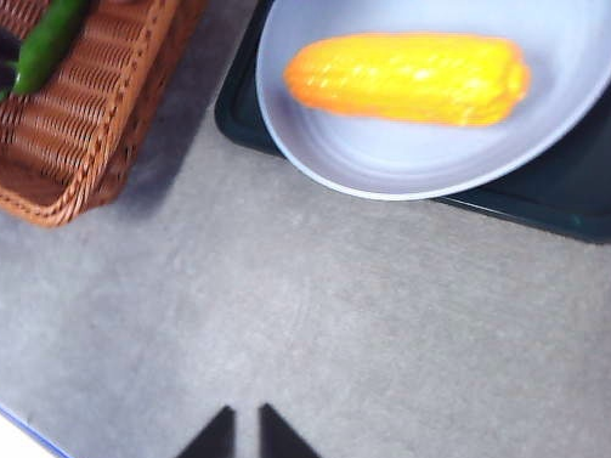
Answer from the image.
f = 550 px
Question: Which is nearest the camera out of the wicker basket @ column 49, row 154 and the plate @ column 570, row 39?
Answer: plate

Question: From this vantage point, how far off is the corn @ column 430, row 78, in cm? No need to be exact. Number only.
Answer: 27

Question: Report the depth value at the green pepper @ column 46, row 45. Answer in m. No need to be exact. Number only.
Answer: 0.45

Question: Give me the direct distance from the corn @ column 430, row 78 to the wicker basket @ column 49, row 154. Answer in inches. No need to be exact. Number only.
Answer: 12

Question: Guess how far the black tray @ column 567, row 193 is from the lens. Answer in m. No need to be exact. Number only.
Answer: 0.28

